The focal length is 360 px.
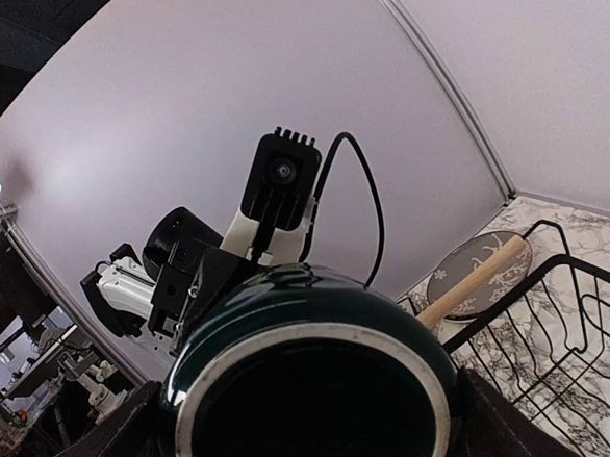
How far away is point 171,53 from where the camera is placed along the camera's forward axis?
0.667 meters

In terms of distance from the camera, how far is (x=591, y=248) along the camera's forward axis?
18.02 inches

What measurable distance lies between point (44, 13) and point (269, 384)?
360.7 cm

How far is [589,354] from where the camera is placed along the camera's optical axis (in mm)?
335

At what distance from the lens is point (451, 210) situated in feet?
2.657

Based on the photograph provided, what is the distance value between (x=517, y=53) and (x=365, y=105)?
1.125 feet

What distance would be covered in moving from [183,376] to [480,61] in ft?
2.408

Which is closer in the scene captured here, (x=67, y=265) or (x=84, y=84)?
(x=84, y=84)

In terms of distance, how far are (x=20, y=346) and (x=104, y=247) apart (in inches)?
151.88

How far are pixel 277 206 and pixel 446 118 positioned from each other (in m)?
0.700

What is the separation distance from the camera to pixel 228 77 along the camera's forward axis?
69.3 cm

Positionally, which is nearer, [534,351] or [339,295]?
[339,295]

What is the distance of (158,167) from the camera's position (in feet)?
2.343

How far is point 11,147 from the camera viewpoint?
0.654 m

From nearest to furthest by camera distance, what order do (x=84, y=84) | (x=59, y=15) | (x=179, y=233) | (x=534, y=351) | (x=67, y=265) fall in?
(x=179, y=233) < (x=534, y=351) < (x=84, y=84) < (x=67, y=265) < (x=59, y=15)

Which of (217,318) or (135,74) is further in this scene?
(135,74)

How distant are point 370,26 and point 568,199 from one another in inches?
22.16

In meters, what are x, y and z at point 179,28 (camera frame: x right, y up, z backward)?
(-0.269, 0.428, -0.657)

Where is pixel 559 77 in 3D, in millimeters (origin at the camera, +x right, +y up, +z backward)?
(402, 234, -432)

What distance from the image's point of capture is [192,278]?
205 mm

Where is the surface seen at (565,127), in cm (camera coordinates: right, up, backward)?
(45.2, 17.1, -49.1)

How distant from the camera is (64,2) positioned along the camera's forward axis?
89.51 inches

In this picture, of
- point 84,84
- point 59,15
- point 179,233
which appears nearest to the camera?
point 179,233
